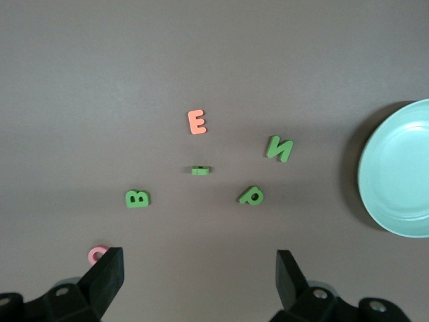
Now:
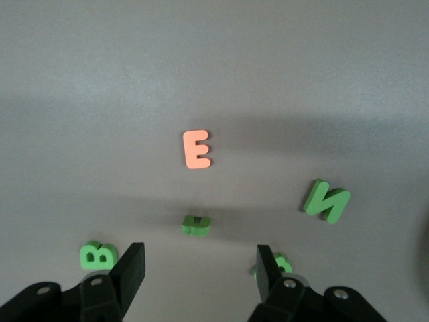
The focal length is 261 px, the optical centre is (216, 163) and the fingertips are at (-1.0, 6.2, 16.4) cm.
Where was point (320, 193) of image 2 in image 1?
[274, 143]
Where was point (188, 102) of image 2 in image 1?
[189, 93]
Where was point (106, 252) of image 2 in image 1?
[143, 194]
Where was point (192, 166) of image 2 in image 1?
[195, 133]
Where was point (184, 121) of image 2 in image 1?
[187, 105]
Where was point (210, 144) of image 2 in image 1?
[204, 118]
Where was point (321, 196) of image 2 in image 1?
[275, 145]
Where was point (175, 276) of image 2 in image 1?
[188, 207]
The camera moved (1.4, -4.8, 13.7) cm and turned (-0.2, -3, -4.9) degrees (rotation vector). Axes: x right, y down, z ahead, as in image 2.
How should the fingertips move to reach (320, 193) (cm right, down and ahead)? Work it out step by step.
Match in image 1: (274, 143)
Lens distortion: small
Without the rotation = (274, 143) rotated by (0.2, 3, 4.9) degrees = (290, 147)
Disparity in y = 147 - 193 = -46 px
Pixels from centre = 147 - 163 = -16 px
Depth = (focal length * move down - pixels from centre * move ahead) / disparity = (261 * (-4.8) - (-16) * 13.7) / (-46) = (-1252.8 - (-219.2)) / (-46) = -1033.6 / (-46) = 22.5 cm
Right of the camera = (x - centre x) * depth / focal length = (320 - 216) * 22.5 / 261 = 9.0 cm
Down from the camera = (y - centre y) * depth / focal length = (193 - 163) * 22.5 / 261 = 2.6 cm
From the fingertips = (right, down, depth) - fingertips = (9.0, 2.6, 22.5) - (-1.0, 6.2, 16.4) = (10.0, -3.6, 6.1) cm
Would the fingertips close on that exact spot? no
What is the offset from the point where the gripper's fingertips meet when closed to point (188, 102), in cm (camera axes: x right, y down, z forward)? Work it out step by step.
Match in image 1: (189, 93)
Lens distortion: small
Without the rotation = (189, 93) rotated by (0.2, 3, 4.9) degrees = (209, 91)
Disparity in x = 209 - 188 = 21 px
Pixels from centre = 209 - 216 = -7 px
Depth = (focal length * move right - pixels from centre * move ahead) / disparity = (261 * 1.4 - (-7) * 13.7) / 21 = (365.4 - (-95.9)) / 21 = 461.3 / 21 = 22.0 cm
Right of the camera = (x - centre x) * depth / focal length = (188 - 216) * 22.0 / 261 = -2.4 cm
Down from the camera = (y - centre y) * depth / focal length = (102 - 163) * 22.0 / 261 = -5.1 cm
From the fingertips = (right, down, depth) - fingertips = (-2.4, -5.1, 22.0) - (-1.0, 6.2, 16.4) = (-1.4, -11.3, 5.6) cm
Would the fingertips close on that exact spot? no
